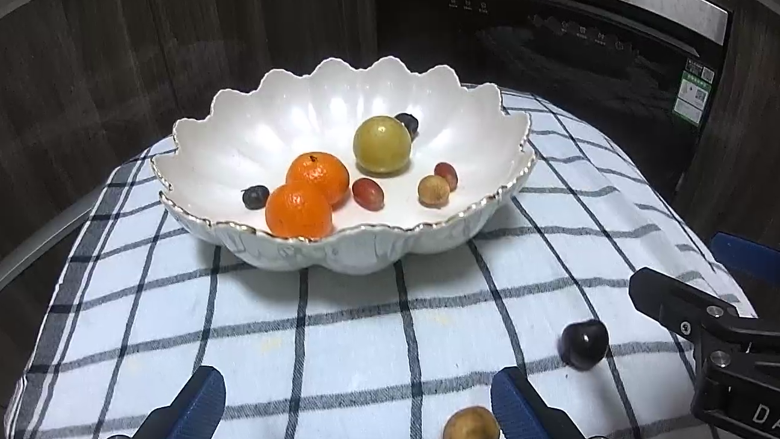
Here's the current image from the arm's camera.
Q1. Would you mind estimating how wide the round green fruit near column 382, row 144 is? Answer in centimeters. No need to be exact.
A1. 5cm

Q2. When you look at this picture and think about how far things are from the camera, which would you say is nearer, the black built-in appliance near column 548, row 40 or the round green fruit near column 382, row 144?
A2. the round green fruit

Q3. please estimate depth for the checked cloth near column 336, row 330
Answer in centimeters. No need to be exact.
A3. 21cm

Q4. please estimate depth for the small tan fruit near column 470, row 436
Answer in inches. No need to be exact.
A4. 6in

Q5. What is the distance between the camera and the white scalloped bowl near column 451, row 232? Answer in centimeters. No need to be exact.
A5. 19cm

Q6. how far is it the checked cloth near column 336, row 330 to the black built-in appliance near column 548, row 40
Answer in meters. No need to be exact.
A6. 0.51m

